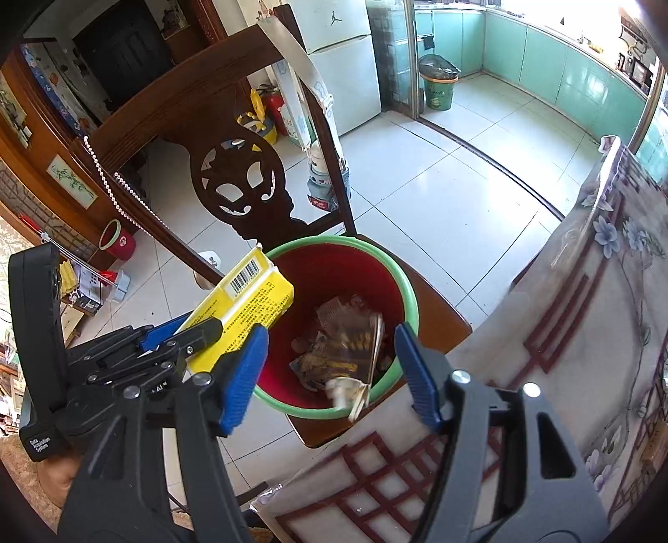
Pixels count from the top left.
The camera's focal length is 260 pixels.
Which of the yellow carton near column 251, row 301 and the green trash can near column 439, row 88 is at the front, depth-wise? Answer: The yellow carton
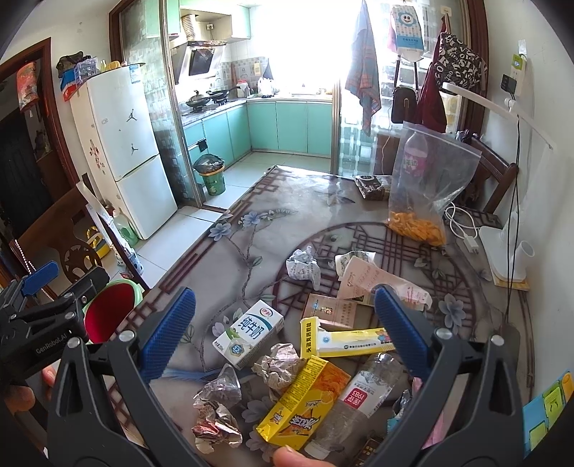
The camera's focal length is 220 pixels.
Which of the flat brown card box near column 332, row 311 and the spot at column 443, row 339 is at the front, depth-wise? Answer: The spot at column 443, row 339
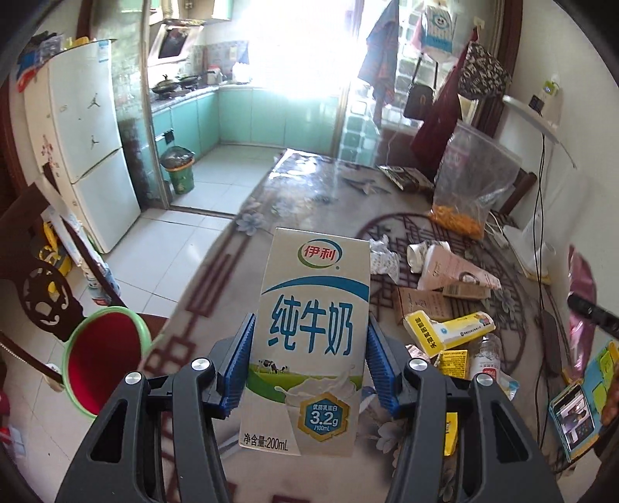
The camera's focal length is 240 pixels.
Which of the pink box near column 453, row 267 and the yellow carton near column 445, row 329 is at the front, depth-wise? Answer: The yellow carton
